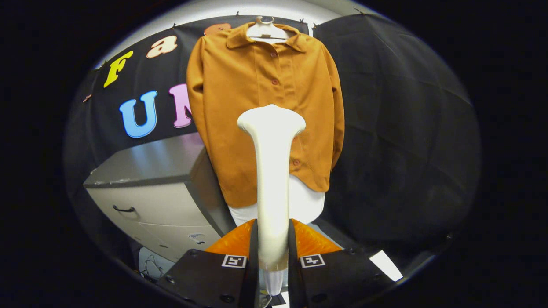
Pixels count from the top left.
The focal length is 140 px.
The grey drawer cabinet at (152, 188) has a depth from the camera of 20 cm.
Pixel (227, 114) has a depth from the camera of 33 cm.
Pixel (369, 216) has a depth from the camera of 68 cm.
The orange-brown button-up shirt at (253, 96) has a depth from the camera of 33 cm.
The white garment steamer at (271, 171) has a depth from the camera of 14 cm.
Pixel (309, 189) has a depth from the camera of 47 cm.
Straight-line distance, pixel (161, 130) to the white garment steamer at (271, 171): 92 cm.
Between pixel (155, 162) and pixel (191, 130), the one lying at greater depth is pixel (191, 130).
